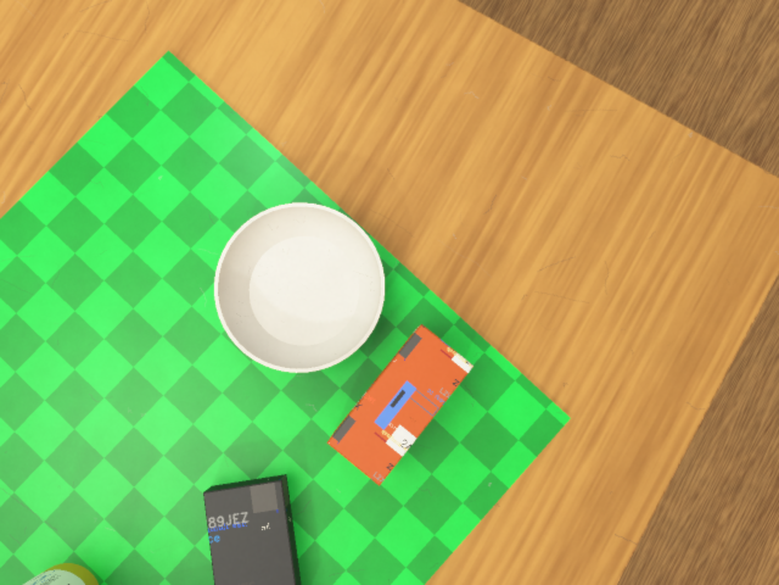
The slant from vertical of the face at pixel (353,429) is 90 deg.
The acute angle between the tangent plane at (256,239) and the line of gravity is 36 deg.
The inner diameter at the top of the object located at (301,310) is 4 in.
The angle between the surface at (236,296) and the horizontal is 51 deg.
